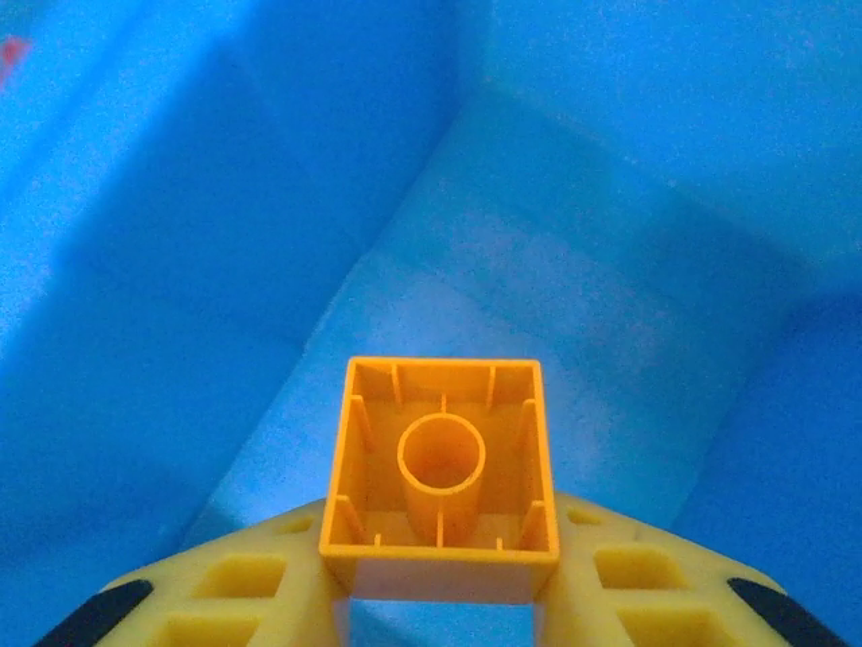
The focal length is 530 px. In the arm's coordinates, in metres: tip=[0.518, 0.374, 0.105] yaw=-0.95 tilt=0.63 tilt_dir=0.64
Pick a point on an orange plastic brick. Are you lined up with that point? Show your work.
Orange plastic brick: pixel (441, 465)
Where the gripper would land if lowered straight down: (438, 523)
Offset right in the image ≈ 0.001 m
Offset up in the image ≈ 0.010 m
Image right, in the arm's axes = (cos(yaw), sin(yaw)) = (cos(-0.95), sin(-0.95)) = (0.582, -0.813)
Image up, in the arm's axes = (-sin(yaw), cos(yaw)) = (0.813, 0.582)
Move = offset right × image right + offset up × image up = 0.001 × (0.582, -0.813) + 0.010 × (0.813, 0.582) = (0.009, 0.005) m
Target = tip + move = (0.518, 0.374) + (0.009, 0.005) = (0.527, 0.379) m
Distance to move = √(0.009² + 0.005²) = 0.010 m
Lined up (within 0.02 m)? 0.010 < 0.02, so yes
